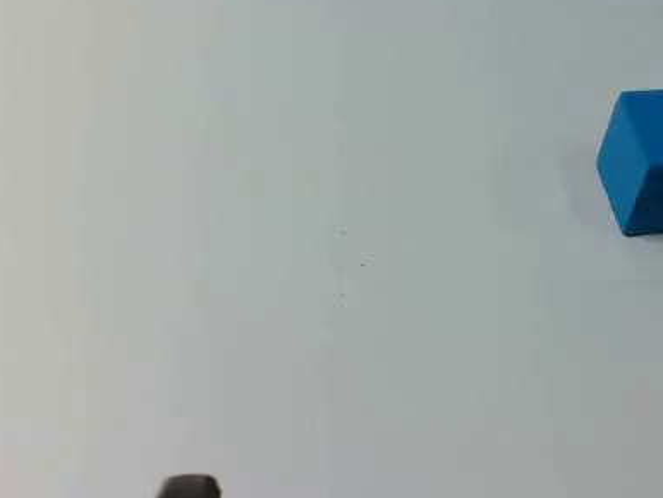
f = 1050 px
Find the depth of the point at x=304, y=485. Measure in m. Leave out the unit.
0.440
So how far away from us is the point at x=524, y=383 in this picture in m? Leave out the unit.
0.474
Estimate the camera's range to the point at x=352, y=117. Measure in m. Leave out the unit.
0.586
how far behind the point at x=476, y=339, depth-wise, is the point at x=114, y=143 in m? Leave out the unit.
0.084
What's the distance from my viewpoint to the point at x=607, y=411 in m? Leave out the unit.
0.465
